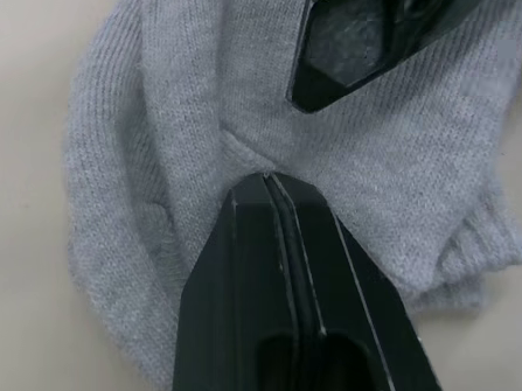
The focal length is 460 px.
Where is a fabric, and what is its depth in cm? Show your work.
Position in the image: (182, 111)
Opposite edges: (65, 159), (493, 163)
Apparent size = √((493 − 65)² + (163 − 159)²) = 428 px
True size ≈ 7.9 cm
Distance from the camera = focal length × true size / apparent size = 460 × 7.9 / 428 = 8.5 cm
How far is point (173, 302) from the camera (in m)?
0.08
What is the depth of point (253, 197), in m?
0.07
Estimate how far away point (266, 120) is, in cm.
9.9
